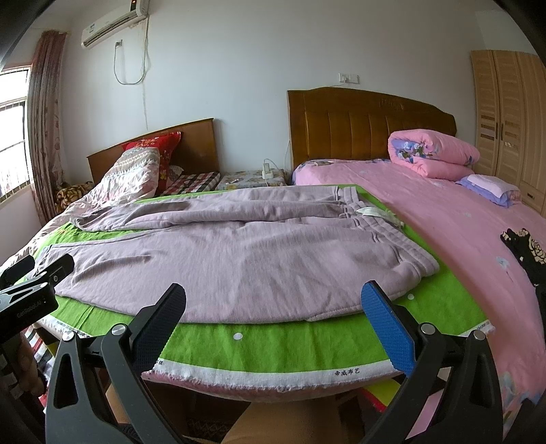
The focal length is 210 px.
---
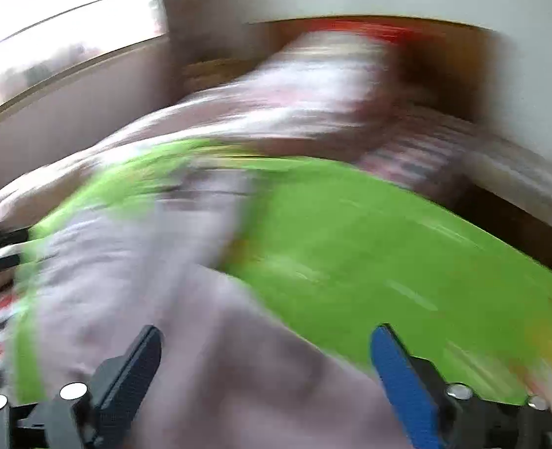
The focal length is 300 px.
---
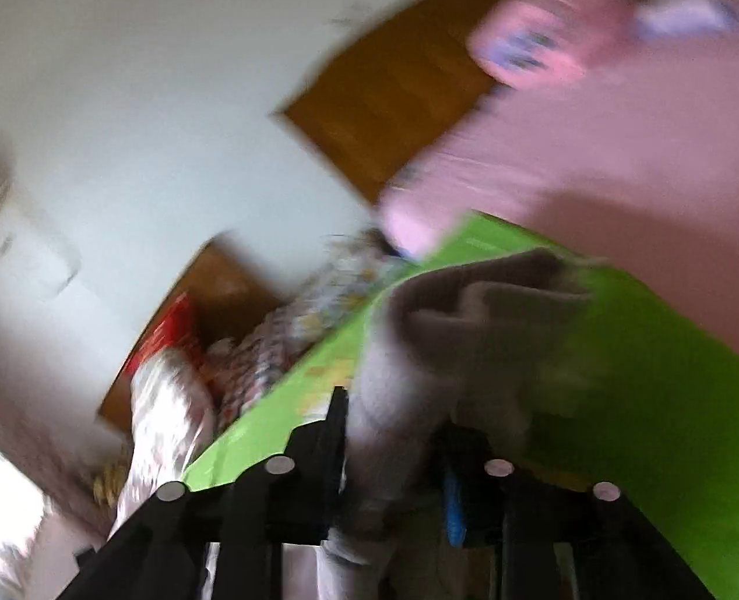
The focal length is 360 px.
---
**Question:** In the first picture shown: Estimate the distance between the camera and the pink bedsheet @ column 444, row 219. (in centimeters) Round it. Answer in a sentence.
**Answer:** The pink bedsheet @ column 444, row 219 appears at a camera distance of 55 cm.

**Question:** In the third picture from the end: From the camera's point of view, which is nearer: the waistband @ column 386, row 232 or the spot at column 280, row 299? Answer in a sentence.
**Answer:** Comparing how far the waistband @ column 386, row 232 and the spot at column 280, row 299 are from the camera, the nearer is the spot at column 280, row 299.

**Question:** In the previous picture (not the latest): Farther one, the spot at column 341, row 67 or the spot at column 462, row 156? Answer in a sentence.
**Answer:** In terms of distance to the camera, between the spot at column 341, row 67 and the spot at column 462, row 156 the larger belongs to the spot at column 341, row 67.

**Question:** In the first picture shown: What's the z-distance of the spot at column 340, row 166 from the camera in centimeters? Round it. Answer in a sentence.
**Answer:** As far as I can tell, the spot at column 340, row 166 is 123 cm from the camera.

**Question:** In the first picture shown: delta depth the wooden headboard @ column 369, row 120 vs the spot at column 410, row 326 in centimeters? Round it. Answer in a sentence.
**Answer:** From the camera, the wooden headboard @ column 369, row 120 is more distant than the spot at column 410, row 326 by 131 cm.

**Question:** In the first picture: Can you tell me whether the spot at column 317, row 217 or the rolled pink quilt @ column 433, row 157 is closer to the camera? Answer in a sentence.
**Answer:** Weighing the spot at column 317, row 217 against the rolled pink quilt @ column 433, row 157 for camera distance, the nearer is the spot at column 317, row 217.

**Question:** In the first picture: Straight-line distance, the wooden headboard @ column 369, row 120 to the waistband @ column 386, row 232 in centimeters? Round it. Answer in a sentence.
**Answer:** As the crow flies, the wooden headboard @ column 369, row 120 to the waistband @ column 386, row 232 is 146 cm.

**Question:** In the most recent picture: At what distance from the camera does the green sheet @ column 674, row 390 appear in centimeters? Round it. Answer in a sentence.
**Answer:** The range from the camera to the green sheet @ column 674, row 390 is 15 cm.

